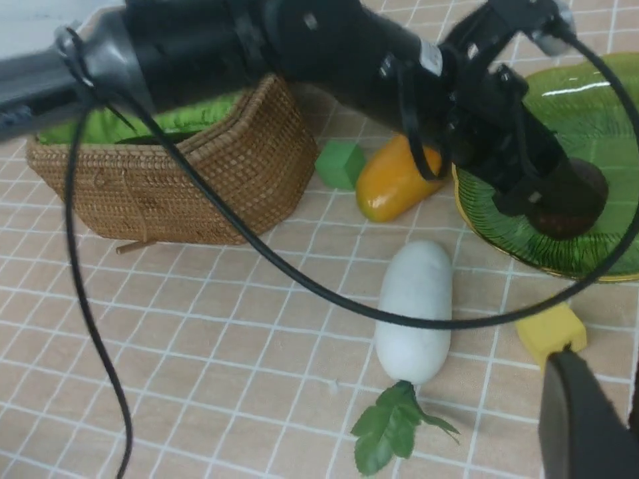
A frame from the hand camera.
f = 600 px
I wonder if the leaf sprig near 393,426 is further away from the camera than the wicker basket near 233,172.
no
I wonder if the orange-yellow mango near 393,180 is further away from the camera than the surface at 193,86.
yes
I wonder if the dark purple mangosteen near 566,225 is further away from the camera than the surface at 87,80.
yes
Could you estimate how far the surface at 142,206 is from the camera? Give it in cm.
about 59.8cm
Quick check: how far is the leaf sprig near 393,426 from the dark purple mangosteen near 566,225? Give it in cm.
about 19.6cm
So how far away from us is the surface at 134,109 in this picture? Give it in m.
about 0.306m
